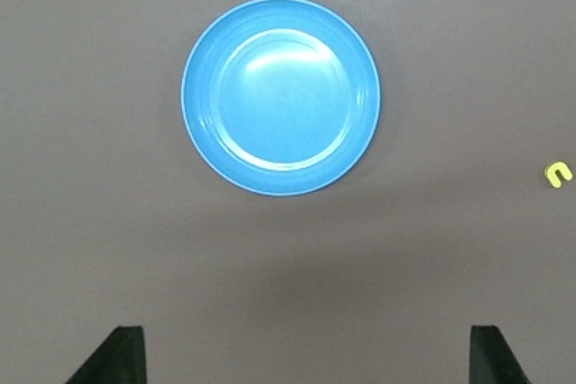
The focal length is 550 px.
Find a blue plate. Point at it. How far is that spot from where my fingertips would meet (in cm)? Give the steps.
Where the fingertips would meet: pixel (309, 338), depth: about 16.4 cm
Blue plate: pixel (280, 88), depth: about 56.2 cm
Ahead = object depth - fingertip depth = 56.2 - 16.4 = 39.8 cm
Right of the fingertips: about -5.4 cm
Down from the fingertips: about -10.4 cm
Total distance = sqrt(ahead^2 + right^2 + down^2) = sqrt(39.8^2 + (-5.4)^2 + (-10.4)^2) = 41.5 cm
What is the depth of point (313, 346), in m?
0.593
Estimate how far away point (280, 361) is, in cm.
59.4
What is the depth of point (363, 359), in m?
0.596
